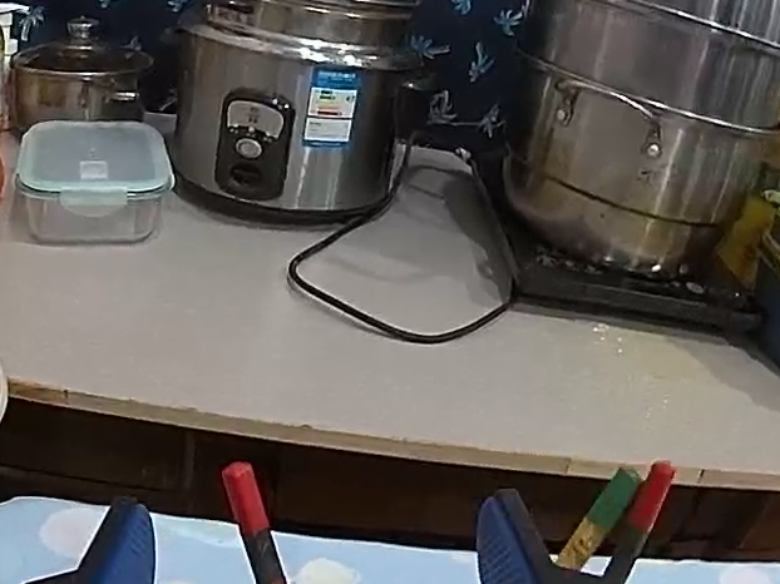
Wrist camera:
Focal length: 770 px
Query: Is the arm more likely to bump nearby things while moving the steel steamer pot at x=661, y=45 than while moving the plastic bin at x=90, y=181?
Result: yes
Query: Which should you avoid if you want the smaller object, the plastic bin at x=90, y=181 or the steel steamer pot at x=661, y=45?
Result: the steel steamer pot
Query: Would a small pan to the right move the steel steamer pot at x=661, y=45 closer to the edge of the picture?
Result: no
